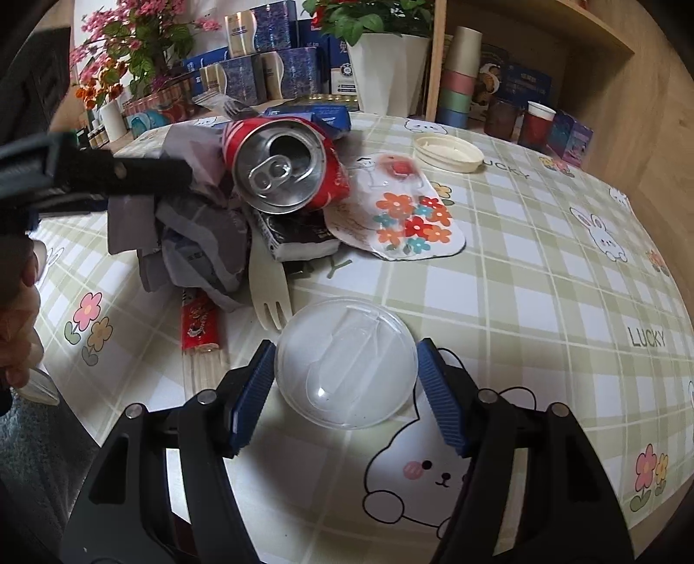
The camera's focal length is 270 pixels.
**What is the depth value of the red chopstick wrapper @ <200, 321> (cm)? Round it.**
Around 13 centimeters

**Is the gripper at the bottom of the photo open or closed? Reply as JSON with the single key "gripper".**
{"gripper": "open"}

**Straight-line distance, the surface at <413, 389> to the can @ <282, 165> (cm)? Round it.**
Around 13 centimeters

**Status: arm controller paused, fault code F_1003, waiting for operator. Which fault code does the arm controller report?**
The arm controller reports fault code F_1003.

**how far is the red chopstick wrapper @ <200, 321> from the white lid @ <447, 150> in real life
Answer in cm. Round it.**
Around 34 centimeters

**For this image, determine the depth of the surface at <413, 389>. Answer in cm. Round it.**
Around 12 centimeters

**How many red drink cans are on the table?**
Just one

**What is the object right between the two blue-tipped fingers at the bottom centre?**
A clear round plastic lid

